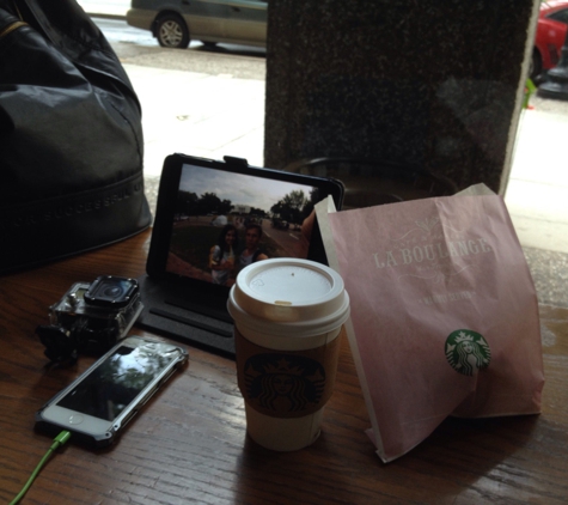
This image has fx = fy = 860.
The pink paper bag located at 437,312 — how wide is it in reality?
Options: 0.099 meters | 0.177 meters

0.177 meters

The white paper coffee cup less wide than 0.05 meters?
Options: No | Yes

No

Next: overall length of the white smartphone.
Options: 0.058 meters | 0.127 meters | 0.026 meters

0.127 meters

Before I do anything, I need to know how wide the white smartphone is.
Options: 0.054 meters | 0.025 meters | 0.113 meters | 0.240 meters

0.054 meters

